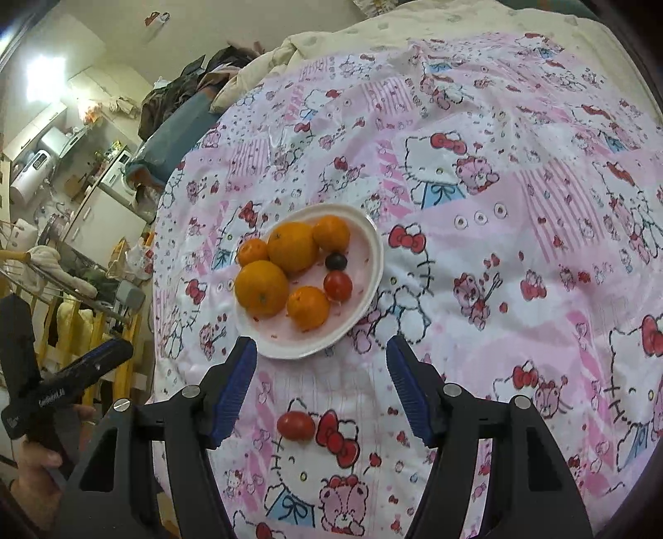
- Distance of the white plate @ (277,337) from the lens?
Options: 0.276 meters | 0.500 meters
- 0.276 meters
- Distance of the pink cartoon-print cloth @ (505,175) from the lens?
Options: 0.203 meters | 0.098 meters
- 0.203 meters
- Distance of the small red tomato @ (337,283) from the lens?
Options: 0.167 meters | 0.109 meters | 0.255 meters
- 0.255 meters
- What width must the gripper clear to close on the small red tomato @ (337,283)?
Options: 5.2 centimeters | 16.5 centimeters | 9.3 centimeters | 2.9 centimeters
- 2.9 centimeters
